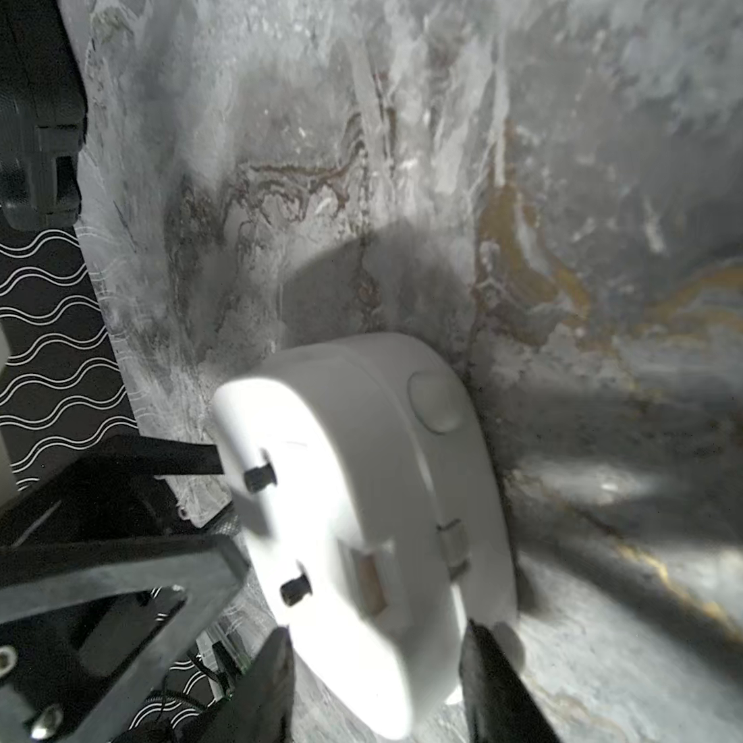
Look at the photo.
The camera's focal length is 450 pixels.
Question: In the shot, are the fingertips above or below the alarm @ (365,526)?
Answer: below

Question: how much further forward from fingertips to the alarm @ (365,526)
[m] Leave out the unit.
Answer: 0.008

